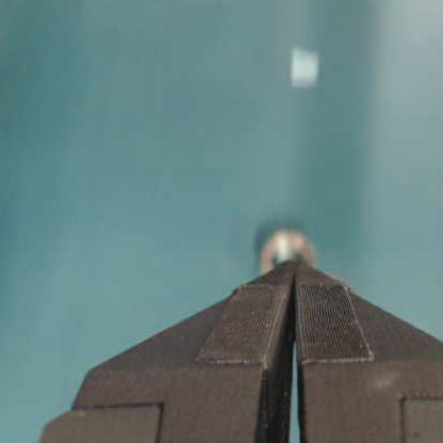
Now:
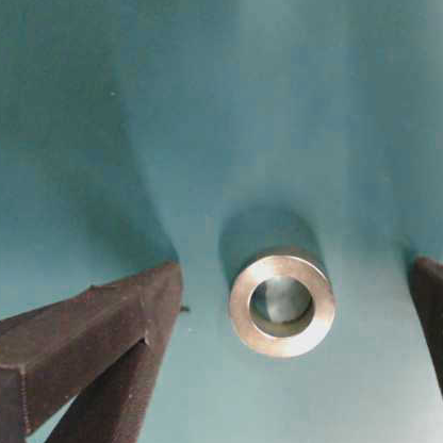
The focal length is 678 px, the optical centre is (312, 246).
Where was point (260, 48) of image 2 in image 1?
[281, 118]
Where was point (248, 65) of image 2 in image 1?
[275, 126]
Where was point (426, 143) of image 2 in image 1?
[365, 171]
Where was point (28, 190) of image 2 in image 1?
[151, 180]
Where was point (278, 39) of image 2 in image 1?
[291, 115]
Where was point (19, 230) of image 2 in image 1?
[143, 202]
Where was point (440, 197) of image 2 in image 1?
[372, 201]
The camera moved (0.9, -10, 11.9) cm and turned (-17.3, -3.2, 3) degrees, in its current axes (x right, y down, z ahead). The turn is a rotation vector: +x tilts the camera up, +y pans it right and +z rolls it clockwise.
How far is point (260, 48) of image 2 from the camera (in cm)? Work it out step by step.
Match in image 1: (281, 118)
Lens distortion: small
Corrected for the turn = (281, 118) rotated by (17.3, 3.2, -3) degrees = (305, -113)
Shift in y = -113 - 48 = -161 px
Pixels from centre = -113 - 246 = -359 px
Depth = (focal length · move down - pixels from centre · move ahead) / shift = (678 · (-10) - (-359) · 11.9) / (-161) = (-6780 - (-4272.1)) / (-161) = -2507.9 / (-161) = 15.6 cm
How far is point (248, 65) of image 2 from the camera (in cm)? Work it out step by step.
Match in image 1: (275, 126)
Lens distortion: small
Corrected for the turn = (275, 126) rotated by (17.3, 3.2, -3) degrees = (299, -103)
Shift in y = -103 - 65 = -168 px
Pixels from centre = -103 - 246 = -349 px
Depth = (focal length · move down - pixels from centre · move ahead) / shift = (678 · (-10) - (-349) · 11.9) / (-168) = (-6780 - (-4153.1)) / (-168) = -2626.9 / (-168) = 15.6 cm
